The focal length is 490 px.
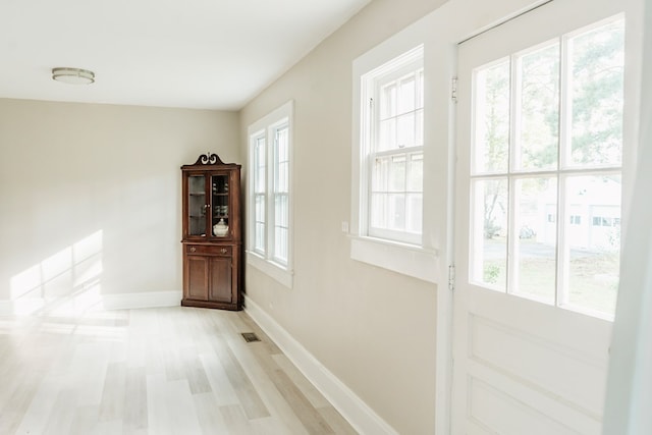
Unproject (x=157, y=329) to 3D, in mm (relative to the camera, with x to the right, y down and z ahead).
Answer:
(-1763, 1172, 5160)

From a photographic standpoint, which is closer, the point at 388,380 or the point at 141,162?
the point at 388,380

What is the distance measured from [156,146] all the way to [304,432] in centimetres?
452

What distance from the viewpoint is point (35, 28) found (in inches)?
130

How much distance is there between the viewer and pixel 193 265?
20.3ft

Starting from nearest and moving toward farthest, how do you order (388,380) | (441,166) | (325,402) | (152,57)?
1. (441,166)
2. (388,380)
3. (325,402)
4. (152,57)

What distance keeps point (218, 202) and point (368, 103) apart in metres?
3.68

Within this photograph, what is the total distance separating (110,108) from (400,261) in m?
5.00

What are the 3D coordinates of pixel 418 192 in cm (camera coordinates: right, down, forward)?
(46, -13, 249)

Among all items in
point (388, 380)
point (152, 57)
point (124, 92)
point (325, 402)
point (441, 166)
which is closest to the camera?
point (441, 166)

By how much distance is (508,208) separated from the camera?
5.97ft

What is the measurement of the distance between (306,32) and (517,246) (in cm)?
230

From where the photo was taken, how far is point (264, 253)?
5.41m

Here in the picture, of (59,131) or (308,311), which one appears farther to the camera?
(59,131)

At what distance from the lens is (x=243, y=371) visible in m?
3.93

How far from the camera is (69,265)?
6.02 meters

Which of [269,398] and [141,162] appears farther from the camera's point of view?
[141,162]

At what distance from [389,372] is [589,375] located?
131 centimetres

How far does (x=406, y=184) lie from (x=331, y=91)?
3.89ft

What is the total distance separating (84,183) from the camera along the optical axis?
6051 millimetres

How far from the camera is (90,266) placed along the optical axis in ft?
20.0

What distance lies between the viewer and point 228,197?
20.1 feet

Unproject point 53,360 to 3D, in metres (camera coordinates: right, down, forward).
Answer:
(-2.31, 1.21, 4.18)
